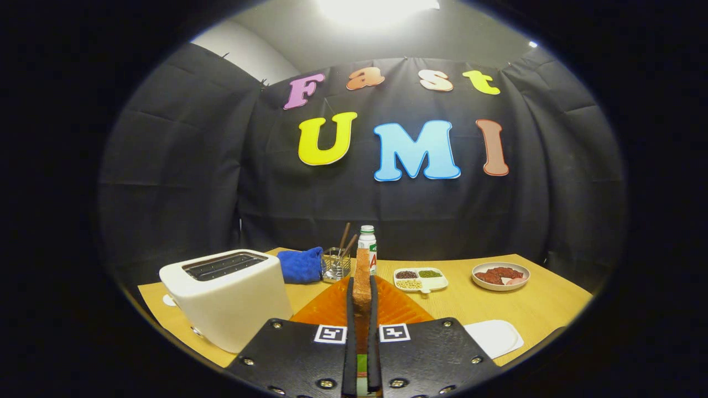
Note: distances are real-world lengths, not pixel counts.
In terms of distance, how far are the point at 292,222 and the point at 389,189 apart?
1.587 ft

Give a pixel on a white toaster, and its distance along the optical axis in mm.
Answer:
(229, 296), 153 mm

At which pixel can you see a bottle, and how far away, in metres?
[369, 243], 0.487 metres

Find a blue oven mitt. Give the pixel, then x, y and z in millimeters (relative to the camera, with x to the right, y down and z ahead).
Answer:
[300, 264], at (-174, 193, 479)

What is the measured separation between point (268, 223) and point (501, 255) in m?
1.165

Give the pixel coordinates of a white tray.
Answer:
(494, 337)

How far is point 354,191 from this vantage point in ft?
2.487

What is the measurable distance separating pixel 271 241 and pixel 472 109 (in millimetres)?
1277

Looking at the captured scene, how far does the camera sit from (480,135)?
2.026ft

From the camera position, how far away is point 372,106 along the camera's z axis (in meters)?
0.752

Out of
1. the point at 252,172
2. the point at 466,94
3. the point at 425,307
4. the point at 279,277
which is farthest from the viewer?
the point at 252,172

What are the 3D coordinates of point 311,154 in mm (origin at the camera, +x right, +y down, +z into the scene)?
(-237, -283, 810)

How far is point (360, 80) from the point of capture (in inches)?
30.84

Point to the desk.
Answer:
(531, 307)

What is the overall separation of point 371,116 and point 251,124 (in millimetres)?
808

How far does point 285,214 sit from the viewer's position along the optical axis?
835 millimetres

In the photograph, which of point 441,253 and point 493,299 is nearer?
point 493,299

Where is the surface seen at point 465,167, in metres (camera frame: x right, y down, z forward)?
(0.430, -0.182, 0.643)

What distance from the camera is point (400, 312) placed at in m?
0.085

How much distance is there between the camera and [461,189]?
651 mm

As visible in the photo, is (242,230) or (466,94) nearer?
(466,94)

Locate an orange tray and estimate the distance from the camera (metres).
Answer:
(398, 309), 0.088 metres

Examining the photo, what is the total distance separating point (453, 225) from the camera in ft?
2.171
